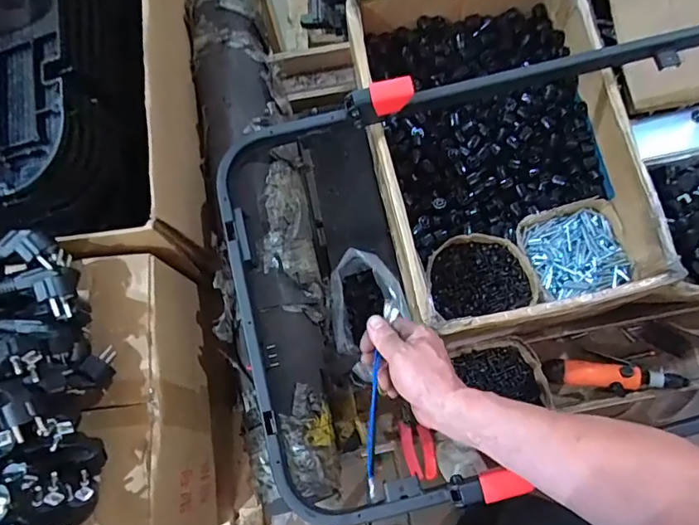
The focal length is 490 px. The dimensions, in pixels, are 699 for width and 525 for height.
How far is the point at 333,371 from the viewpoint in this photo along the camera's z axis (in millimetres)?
691

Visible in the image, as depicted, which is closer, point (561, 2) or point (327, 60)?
point (561, 2)

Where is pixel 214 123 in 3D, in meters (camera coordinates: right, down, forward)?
(-0.185, -0.191, 0.718)

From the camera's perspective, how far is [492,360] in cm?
73.5

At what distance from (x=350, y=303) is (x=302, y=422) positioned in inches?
9.95

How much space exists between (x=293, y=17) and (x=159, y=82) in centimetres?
117.6

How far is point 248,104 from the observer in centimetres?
71.1

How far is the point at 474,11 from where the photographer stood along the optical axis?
2.765 feet

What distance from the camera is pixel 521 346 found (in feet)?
2.392

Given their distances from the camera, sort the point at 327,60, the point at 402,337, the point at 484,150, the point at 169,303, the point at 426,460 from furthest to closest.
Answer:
the point at 327,60 > the point at 484,150 > the point at 426,460 > the point at 169,303 > the point at 402,337

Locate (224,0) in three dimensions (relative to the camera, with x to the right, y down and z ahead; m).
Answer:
(-0.181, -0.382, 0.772)

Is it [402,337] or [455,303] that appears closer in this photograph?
[402,337]

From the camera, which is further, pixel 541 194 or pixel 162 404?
pixel 541 194

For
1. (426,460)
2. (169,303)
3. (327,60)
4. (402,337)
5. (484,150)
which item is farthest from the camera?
(327,60)

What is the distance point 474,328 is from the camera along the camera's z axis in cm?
61.3

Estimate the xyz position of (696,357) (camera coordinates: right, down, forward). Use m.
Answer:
(0.592, 0.161, 0.778)

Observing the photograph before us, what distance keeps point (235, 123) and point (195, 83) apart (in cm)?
10.8

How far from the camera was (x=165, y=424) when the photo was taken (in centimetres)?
54.4

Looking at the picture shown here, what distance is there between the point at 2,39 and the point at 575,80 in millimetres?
774

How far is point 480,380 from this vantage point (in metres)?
0.725

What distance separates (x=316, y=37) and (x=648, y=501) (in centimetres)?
169.9

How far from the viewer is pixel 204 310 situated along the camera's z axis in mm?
696

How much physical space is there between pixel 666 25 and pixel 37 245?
1009 mm
